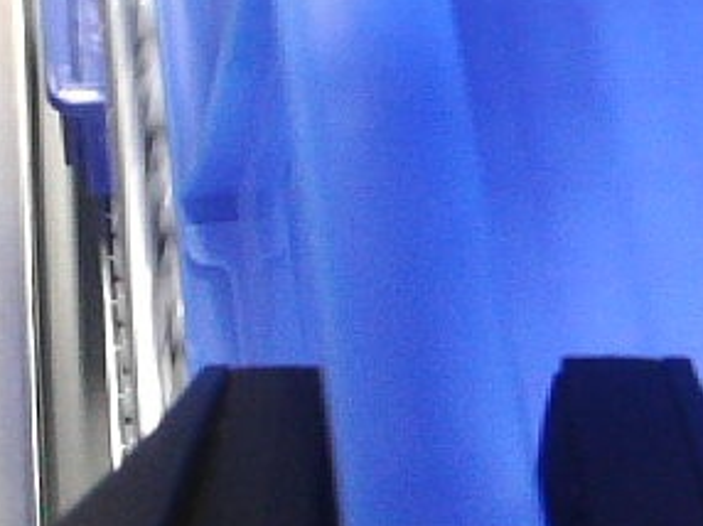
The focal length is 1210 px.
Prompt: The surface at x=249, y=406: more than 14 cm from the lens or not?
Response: no

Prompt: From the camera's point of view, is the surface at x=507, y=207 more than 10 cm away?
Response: yes

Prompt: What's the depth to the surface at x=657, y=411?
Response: 9.6 cm

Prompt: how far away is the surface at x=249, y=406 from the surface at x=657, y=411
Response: 3.3 cm

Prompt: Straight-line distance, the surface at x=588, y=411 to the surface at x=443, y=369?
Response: 1.2 cm

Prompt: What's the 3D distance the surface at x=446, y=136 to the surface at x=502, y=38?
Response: 18.7 cm

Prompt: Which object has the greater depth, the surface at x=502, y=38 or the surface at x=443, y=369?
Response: the surface at x=502, y=38

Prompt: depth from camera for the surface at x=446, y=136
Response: 10.8 cm

